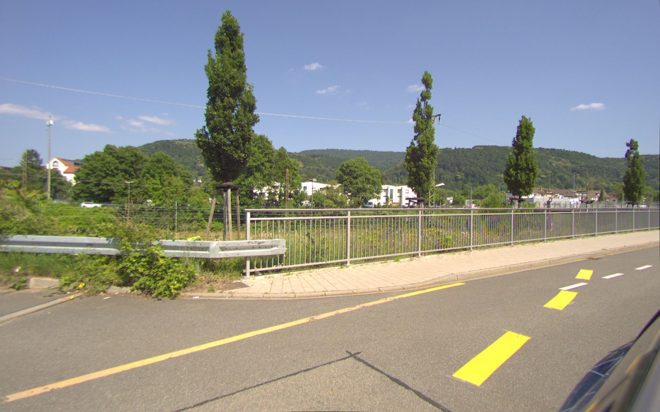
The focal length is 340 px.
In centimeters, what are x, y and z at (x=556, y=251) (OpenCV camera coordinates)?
(700, 145, 1037)

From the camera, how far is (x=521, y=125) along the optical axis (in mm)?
16379

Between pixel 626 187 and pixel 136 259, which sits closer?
pixel 136 259

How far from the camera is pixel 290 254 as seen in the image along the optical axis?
24.5ft

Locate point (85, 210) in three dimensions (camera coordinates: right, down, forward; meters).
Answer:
(-53.87, 1.83, 76.47)

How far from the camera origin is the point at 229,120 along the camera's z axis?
8.21 metres

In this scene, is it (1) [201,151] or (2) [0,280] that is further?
(1) [201,151]

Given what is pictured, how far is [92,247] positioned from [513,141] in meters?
17.4

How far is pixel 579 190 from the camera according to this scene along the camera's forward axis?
175ft

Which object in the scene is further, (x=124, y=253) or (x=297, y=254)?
(x=297, y=254)

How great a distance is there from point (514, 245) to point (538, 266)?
12.3 feet

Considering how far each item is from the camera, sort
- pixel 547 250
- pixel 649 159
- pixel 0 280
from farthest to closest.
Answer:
pixel 649 159, pixel 547 250, pixel 0 280

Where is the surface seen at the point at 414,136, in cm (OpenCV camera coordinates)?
(333, -236, 1284)

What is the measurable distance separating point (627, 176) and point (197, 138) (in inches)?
1121

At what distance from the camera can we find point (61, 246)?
6.29m

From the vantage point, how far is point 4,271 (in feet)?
19.3

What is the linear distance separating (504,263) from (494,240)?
5185mm

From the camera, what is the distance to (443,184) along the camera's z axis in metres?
31.3

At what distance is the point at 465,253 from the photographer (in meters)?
9.80

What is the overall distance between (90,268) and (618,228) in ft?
72.8

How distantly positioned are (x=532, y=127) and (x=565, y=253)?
26.8ft

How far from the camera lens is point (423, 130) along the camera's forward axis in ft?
40.8

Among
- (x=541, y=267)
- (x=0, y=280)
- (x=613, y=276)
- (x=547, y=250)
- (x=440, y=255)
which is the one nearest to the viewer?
(x=0, y=280)
